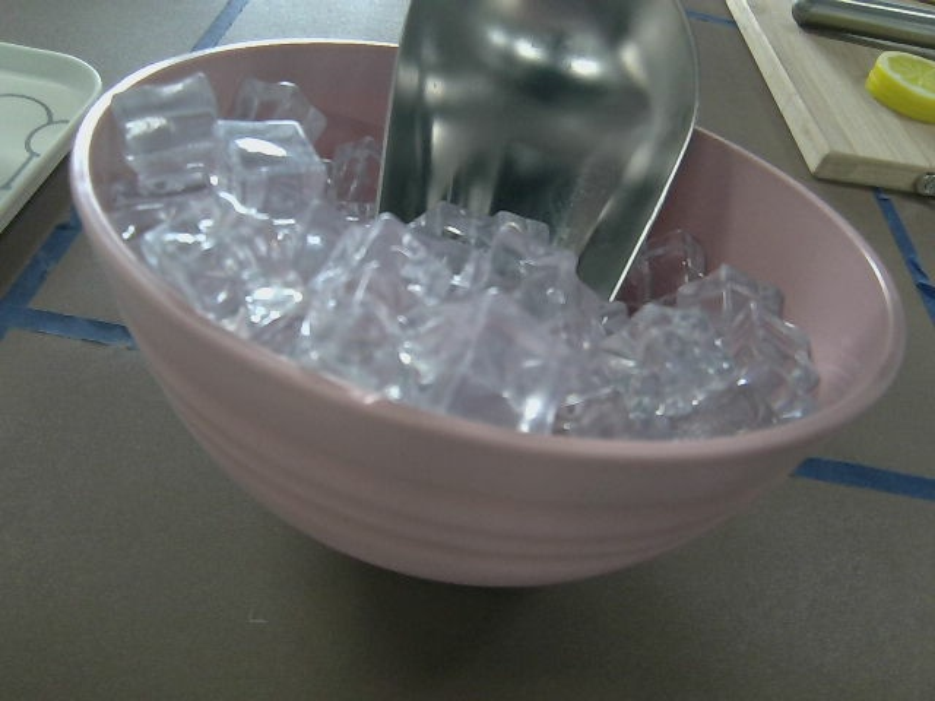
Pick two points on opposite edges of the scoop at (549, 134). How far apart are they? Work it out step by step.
True span ~ 9.2 cm
Edge pixels: (390, 111), (681, 154)
Apparent span = sqrt((681 - 390)**2 + (154 - 111)**2) = 294 px
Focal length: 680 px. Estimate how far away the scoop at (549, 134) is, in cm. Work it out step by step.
Distance from the camera = focal length * true span / apparent span = 680 * 9.2 / 294 = 21.3 cm
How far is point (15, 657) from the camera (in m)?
0.179
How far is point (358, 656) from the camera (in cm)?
19.3
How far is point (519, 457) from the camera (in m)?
0.103
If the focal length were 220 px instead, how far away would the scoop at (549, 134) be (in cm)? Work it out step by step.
Distance from the camera = focal length * true span / apparent span = 220 * 9.2 / 294 = 6.9 cm
